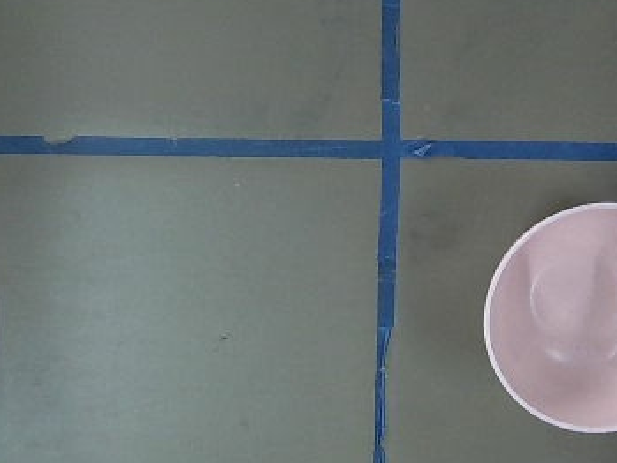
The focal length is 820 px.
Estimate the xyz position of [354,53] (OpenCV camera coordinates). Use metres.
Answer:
(0.025, -0.095, 0.444)

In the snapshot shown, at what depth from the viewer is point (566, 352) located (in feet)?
1.50

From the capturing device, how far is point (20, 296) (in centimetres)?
47.5

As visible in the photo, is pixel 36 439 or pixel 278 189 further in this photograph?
pixel 36 439

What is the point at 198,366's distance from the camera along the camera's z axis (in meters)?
0.47

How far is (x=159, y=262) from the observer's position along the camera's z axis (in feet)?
1.53

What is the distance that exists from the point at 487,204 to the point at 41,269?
25.1cm

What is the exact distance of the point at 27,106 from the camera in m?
0.46

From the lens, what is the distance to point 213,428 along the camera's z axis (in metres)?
0.48

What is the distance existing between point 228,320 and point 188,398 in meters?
0.05

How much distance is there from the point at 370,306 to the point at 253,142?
11.2cm

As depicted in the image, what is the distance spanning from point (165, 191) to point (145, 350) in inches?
3.62

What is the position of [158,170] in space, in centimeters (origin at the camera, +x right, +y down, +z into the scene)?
(-8.2, -3.3, 46.0)

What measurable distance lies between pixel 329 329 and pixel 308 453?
7.6 centimetres

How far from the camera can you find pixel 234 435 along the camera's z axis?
1.572 feet

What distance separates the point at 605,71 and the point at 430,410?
0.702 feet

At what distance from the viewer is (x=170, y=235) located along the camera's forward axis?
46.5cm

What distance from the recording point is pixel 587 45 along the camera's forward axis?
0.43 m

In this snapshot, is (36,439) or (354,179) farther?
(36,439)

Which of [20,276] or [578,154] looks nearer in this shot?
[578,154]

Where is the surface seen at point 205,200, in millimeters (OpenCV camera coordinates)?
(-56, -17, 461)
